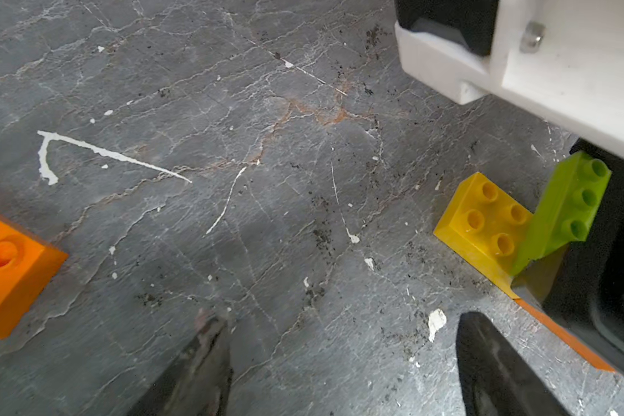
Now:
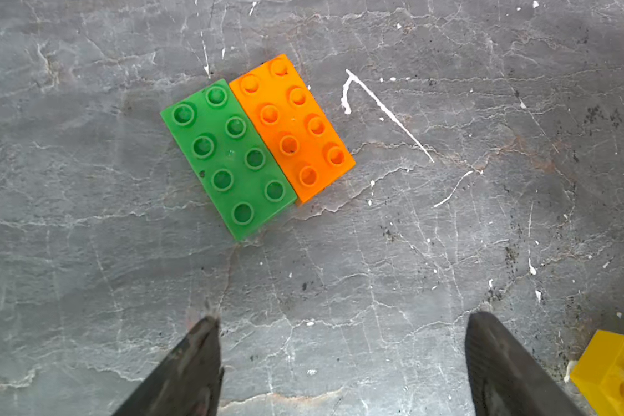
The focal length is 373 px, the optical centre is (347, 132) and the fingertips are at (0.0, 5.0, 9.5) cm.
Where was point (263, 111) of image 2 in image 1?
out of view
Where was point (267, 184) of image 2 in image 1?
out of view
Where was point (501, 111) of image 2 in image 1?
[263, 83]
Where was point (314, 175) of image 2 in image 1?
out of view
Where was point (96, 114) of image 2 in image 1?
out of view
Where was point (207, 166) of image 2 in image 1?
out of view
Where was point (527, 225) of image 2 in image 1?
[333, 192]
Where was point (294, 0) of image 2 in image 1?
out of view
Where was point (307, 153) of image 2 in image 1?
out of view
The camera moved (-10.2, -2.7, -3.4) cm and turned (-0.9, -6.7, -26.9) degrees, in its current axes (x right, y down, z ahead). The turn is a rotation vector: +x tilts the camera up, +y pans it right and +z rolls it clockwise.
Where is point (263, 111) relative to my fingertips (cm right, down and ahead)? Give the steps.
Same point in image 1: out of view, so can't triangulate
Depth ≈ 17.3 cm
Right of the camera = (x - centre x) · depth / focal length = (263 - 347) · 17.3 / 373 = -3.9 cm
Down from the camera = (y - centre y) · depth / focal length = (111 - 132) · 17.3 / 373 = -1.0 cm
Offset = (right, down, depth) - fingertips = (-3.9, -1.0, 17.3) - (0.0, 5.0, 9.5) = (-3.9, -6.0, 7.8) cm
Between the fingers? no
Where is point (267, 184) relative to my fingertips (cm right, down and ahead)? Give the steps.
Same point in image 1: out of view, so can't triangulate
Depth ≈ 16.4 cm
Right of the camera ≈ -3.5 cm
Down from the camera ≈ 2.1 cm
Offset = (right, down, depth) - fingertips = (-3.5, 2.1, 16.4) - (0.0, 5.0, 9.5) = (-3.5, -2.9, 6.9) cm
Between the fingers? no
